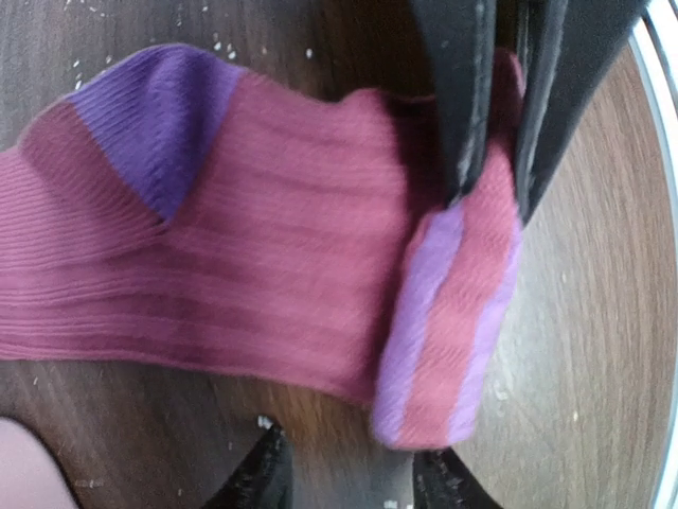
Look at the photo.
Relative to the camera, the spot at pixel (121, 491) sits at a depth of 99 millimeters.
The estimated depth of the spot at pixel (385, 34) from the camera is 90 millimeters.
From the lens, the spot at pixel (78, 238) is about 87 millimeters away.
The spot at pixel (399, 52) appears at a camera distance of 90 millimeters.
